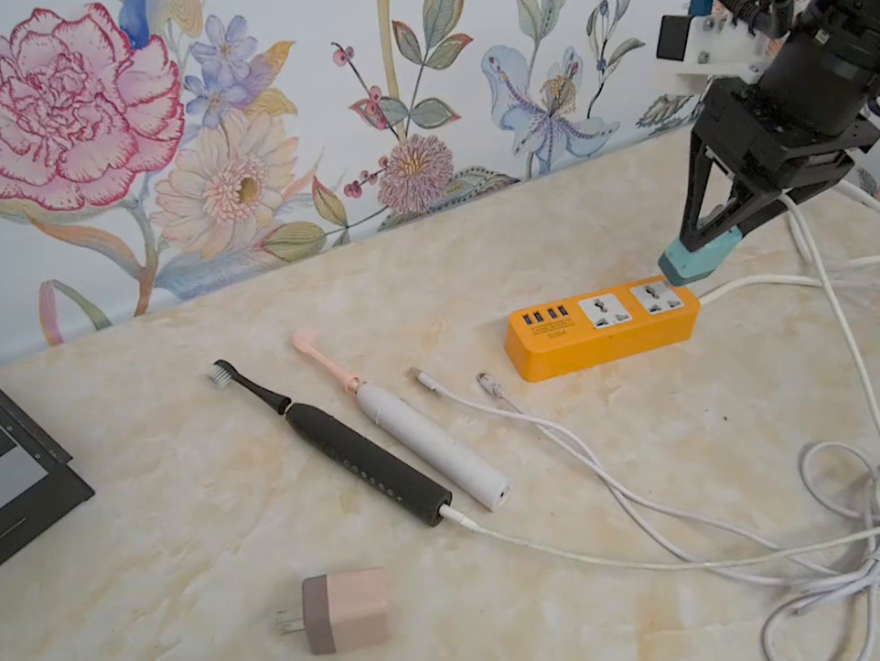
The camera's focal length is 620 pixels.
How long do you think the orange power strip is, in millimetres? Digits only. 165
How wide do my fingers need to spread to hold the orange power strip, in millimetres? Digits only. 54
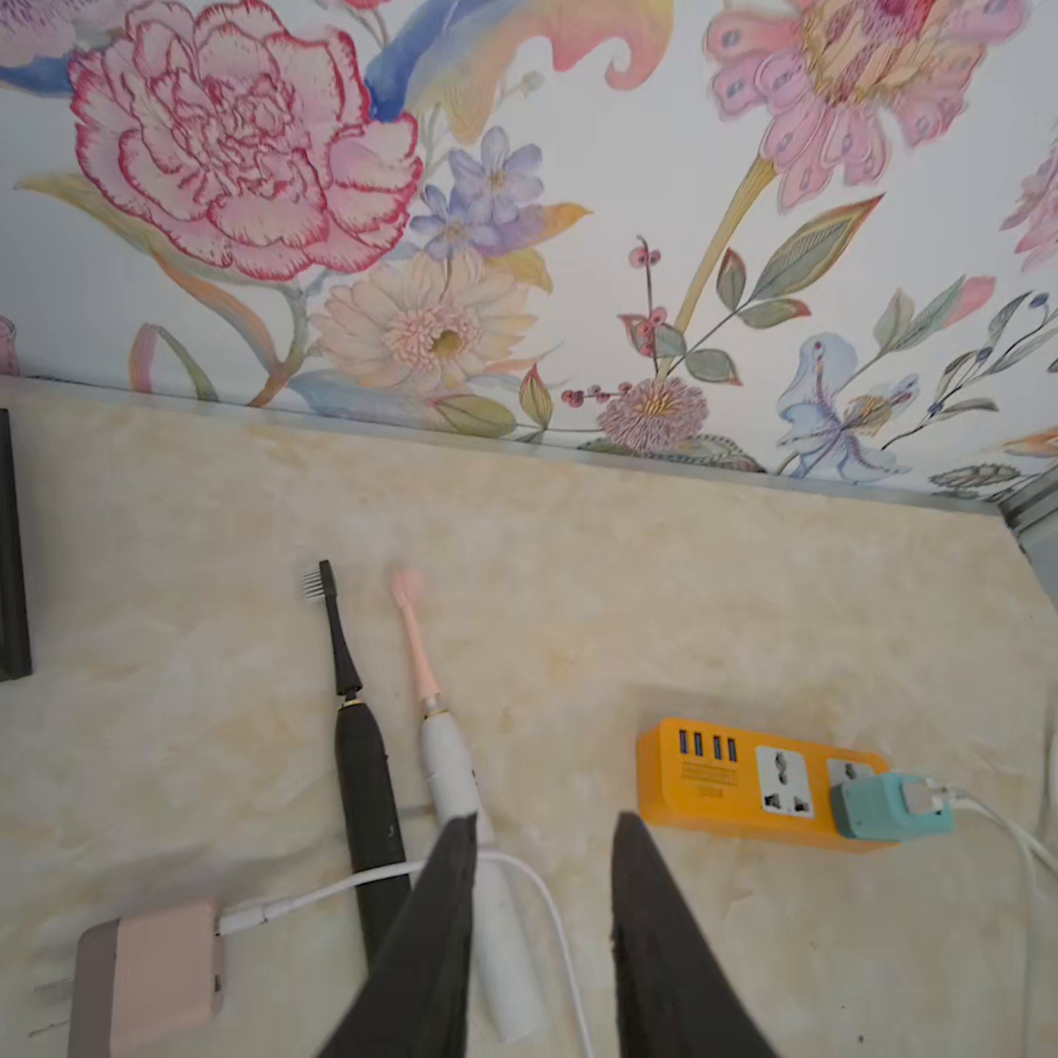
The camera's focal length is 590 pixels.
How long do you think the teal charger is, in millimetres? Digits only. 58
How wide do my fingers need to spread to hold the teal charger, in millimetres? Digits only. 36
